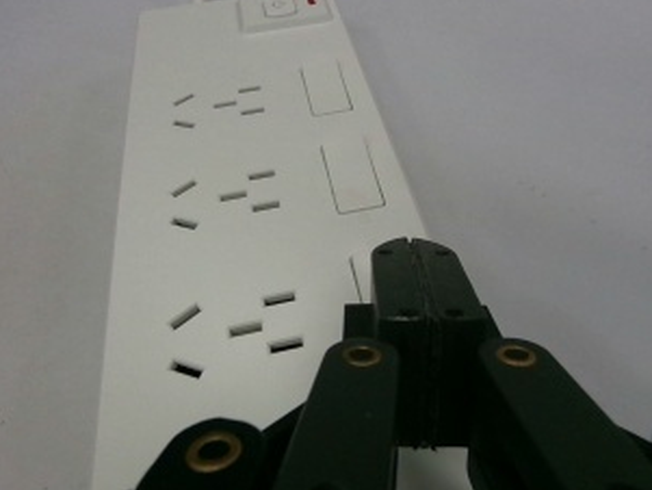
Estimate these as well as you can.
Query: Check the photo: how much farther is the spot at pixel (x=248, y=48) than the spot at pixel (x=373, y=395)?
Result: 4.7 inches.
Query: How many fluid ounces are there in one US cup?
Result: 8 fluid ounces
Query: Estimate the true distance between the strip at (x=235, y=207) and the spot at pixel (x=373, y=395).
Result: 3.4 inches.
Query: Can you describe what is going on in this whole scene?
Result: A white power strip with groups of slotted sockets lies on a plain, pale grey surface. A black gripper with brass-coloured rings at its joints reaches in from the bottom, with its jaws closed over the strip's right side.
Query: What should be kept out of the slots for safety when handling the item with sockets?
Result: Metal objects, fingers and liquids
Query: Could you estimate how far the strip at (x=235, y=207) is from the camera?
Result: 5.4 inches.
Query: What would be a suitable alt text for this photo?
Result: A black robotic gripper hovers over a white multi-socket power strip on a pale surface.
